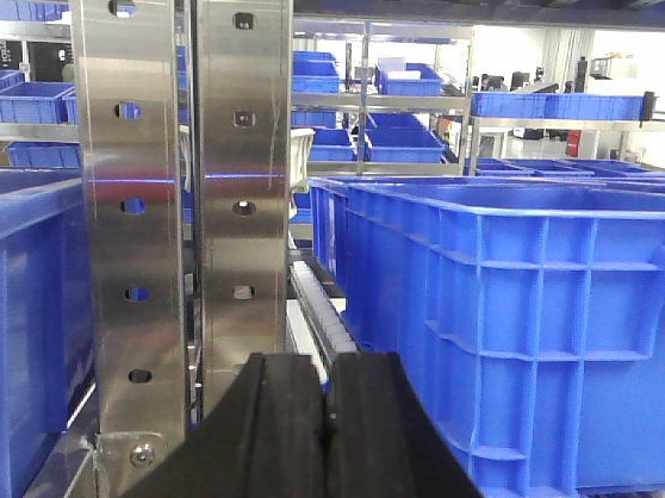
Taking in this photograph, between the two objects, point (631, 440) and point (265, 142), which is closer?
point (265, 142)

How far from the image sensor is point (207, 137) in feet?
0.991

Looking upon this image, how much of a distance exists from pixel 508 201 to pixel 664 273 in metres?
0.419

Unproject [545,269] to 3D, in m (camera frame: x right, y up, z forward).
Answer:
(0.112, -0.011, 0.314)

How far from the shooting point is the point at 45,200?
0.955ft

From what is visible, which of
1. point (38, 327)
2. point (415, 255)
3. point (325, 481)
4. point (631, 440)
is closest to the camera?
point (325, 481)

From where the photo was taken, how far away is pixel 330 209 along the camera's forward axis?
804 mm

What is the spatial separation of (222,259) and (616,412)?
0.234 m

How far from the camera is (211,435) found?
8.5 centimetres

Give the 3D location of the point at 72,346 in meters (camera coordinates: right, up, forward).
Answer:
(-0.160, -0.059, 0.358)

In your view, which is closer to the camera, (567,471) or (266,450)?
(266,450)

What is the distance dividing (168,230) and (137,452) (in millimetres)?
132

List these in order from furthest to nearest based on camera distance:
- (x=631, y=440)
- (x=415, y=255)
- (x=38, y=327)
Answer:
(x=415, y=255) → (x=631, y=440) → (x=38, y=327)

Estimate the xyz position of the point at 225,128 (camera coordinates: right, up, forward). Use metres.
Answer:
(-0.056, 0.063, 0.302)

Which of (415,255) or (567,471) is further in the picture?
(415,255)

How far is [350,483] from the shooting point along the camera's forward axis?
76 millimetres

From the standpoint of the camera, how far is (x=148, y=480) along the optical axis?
7.4 cm

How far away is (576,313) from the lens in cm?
32.1

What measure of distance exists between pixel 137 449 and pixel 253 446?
287 mm

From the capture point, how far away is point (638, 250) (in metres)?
0.319

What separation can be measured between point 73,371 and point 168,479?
1.067 ft

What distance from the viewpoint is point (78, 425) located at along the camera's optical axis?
355 millimetres

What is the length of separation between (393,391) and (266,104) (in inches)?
9.11
